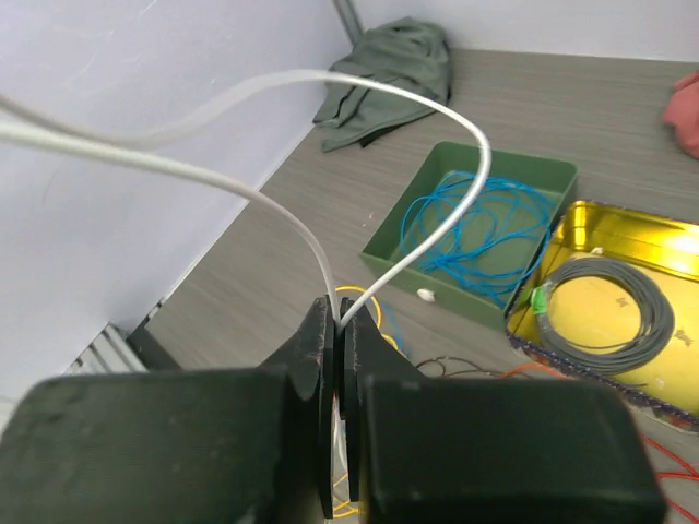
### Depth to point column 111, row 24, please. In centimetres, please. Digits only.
57.1

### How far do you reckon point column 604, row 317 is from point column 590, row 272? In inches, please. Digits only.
1.9

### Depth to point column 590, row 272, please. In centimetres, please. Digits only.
43.8

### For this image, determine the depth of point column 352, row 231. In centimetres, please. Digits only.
61.6

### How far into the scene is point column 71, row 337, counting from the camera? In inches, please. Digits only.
27.2

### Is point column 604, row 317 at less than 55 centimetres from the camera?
Yes

